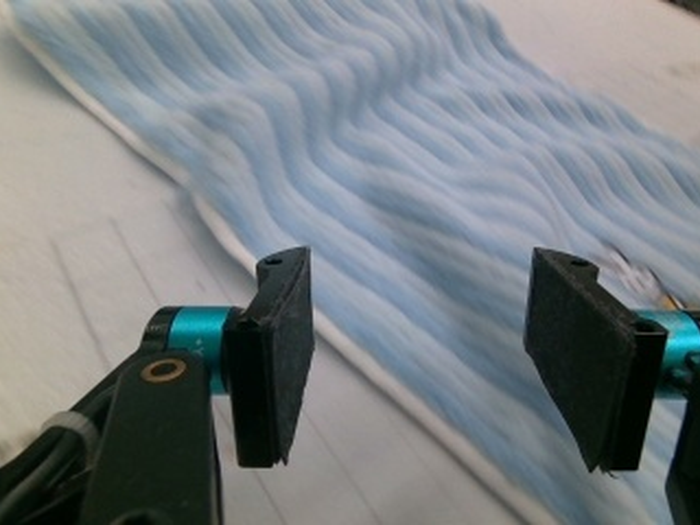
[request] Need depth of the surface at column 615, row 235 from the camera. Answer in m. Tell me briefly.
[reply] Approximately 0.217 m.
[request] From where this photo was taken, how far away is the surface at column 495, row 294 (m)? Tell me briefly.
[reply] Depth: 0.182 m.
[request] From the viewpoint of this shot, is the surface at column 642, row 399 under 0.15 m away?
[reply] yep
